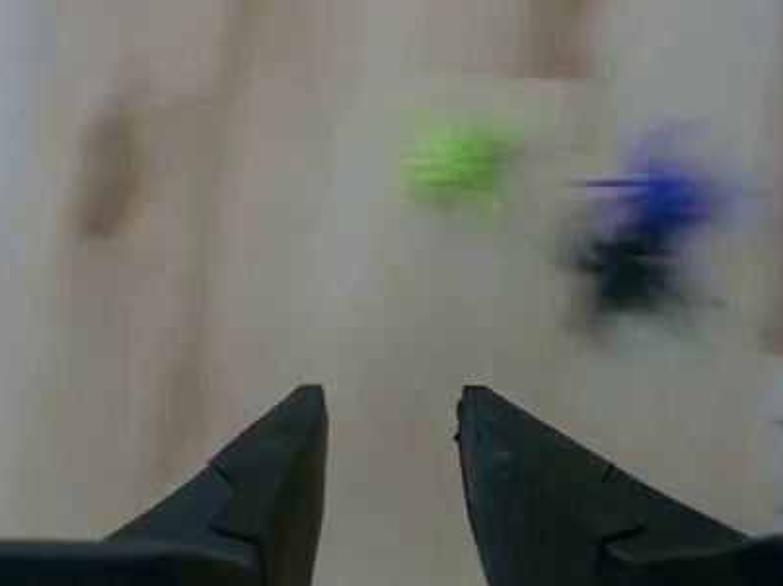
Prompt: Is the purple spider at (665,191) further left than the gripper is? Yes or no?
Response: No.

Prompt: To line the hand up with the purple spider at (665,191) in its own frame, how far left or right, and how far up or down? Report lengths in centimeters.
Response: 6.2 to the right and 3.2 up

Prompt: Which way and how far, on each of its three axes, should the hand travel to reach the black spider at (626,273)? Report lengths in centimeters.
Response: 5.3 to the right, 1.5 up and 3.7 forward

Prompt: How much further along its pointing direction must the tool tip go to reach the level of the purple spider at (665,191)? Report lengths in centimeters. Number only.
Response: 4.4

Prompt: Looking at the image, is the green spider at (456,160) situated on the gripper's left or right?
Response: right

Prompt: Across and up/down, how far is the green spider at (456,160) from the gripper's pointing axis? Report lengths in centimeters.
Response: 1.7 to the right and 3.8 up

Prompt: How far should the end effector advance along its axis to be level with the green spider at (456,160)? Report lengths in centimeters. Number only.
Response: 5.4

